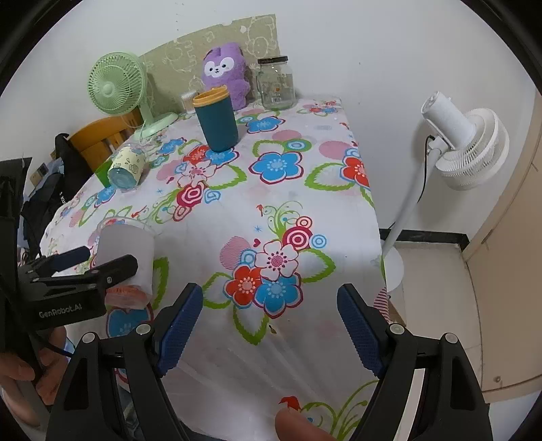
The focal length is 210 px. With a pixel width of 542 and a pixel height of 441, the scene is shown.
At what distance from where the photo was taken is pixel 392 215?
837 millimetres

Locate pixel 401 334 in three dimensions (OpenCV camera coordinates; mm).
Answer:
(54, 42, 66)

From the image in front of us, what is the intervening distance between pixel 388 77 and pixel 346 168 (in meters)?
0.472

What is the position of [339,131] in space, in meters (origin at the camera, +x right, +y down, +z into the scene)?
(0.134, -0.190, 0.350)

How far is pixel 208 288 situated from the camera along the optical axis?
0.609ft

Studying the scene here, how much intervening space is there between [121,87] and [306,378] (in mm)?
707

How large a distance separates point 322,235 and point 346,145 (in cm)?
20.0

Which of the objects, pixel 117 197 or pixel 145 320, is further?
pixel 117 197

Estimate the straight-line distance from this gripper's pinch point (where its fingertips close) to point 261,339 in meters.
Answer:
0.054

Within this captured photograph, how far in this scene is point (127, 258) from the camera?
0.470 ft

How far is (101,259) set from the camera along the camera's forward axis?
0.475ft

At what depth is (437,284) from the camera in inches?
31.53

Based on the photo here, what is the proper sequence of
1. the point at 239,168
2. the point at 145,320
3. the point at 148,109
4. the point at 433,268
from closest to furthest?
the point at 145,320 → the point at 239,168 → the point at 148,109 → the point at 433,268

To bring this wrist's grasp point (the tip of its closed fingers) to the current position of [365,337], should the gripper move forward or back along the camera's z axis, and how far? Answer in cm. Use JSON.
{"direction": "back", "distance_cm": 5.3}

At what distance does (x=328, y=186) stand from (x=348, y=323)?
190mm

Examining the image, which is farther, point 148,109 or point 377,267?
point 148,109

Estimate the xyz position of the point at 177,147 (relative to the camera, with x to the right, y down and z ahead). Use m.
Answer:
(-0.205, -0.187, 0.405)

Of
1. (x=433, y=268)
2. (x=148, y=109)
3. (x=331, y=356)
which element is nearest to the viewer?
(x=331, y=356)

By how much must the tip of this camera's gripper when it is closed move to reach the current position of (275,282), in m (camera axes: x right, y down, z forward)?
(0.004, 0.008, 0.053)

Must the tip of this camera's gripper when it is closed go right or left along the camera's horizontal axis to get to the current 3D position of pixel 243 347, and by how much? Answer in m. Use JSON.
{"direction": "left", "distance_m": 0.022}

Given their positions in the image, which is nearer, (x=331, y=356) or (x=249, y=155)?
(x=331, y=356)

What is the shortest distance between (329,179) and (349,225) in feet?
0.259

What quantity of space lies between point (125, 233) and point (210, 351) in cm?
13.7

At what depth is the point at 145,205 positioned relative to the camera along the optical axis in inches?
11.33

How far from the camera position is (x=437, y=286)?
0.793 m

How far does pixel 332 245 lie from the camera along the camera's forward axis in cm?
19.8

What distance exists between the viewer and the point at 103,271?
11.6 centimetres
